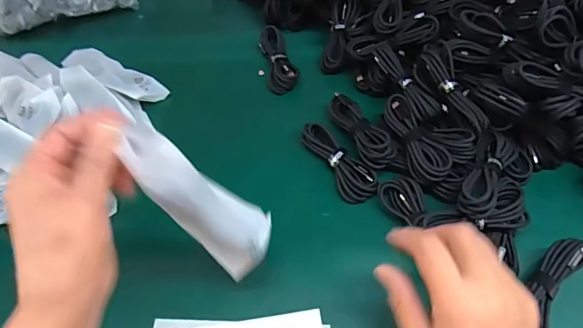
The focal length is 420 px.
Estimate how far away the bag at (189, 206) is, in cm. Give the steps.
Edge pixels: (123, 126), (262, 261)
True size ≈ 13.9 cm
Size in pixels = √((262 − 123)² + (261 − 126)²) = 194 px
Distance from the camera = focal length × true size / size in pixels = 420 × 13.9 / 194 = 30.1 cm
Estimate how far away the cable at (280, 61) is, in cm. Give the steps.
Edge pixels: (262, 29), (290, 91)
True size ≈ 9.0 cm
Size in pixels = √((290 − 262)² + (91 − 29)²) = 68 px
Distance from the camera = focal length × true size / size in pixels = 420 × 9.0 / 68 = 55.6 cm
